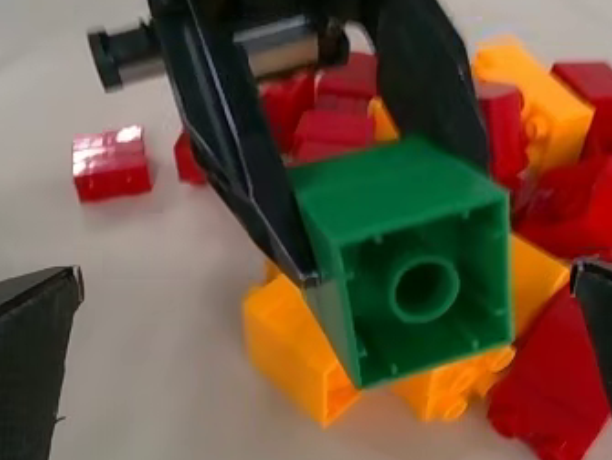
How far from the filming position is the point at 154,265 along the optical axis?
27.1 centimetres

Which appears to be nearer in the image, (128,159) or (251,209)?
(251,209)

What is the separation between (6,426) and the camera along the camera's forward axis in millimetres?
74

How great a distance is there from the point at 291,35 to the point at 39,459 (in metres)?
0.13

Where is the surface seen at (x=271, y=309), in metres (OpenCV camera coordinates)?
(-0.011, 0.024, 0.220)

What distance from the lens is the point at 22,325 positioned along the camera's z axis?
80 mm

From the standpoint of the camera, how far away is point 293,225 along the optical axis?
0.14 metres

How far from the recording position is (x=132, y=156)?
0.974 feet

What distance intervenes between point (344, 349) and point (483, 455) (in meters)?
0.10

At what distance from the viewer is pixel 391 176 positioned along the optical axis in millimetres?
141

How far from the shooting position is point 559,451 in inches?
8.07

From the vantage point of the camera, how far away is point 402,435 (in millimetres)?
218

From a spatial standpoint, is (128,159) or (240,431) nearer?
(240,431)

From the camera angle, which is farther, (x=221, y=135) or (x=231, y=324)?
(x=231, y=324)

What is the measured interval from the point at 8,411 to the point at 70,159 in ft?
0.85

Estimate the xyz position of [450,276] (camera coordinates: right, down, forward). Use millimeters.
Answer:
(26, 8, 130)

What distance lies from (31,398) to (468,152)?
99mm

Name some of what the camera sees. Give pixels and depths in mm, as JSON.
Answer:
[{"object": "green block", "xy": [410, 280], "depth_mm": 136}]
